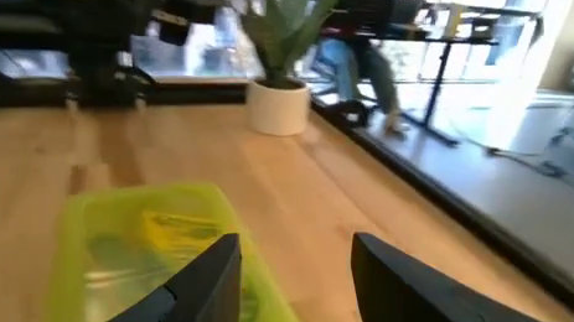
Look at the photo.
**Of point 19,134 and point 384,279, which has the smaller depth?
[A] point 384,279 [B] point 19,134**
[A]

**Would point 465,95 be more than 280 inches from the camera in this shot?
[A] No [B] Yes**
[A]

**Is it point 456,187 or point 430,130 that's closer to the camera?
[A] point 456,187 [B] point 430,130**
[A]

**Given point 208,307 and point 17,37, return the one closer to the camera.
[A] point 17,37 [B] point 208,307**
[B]

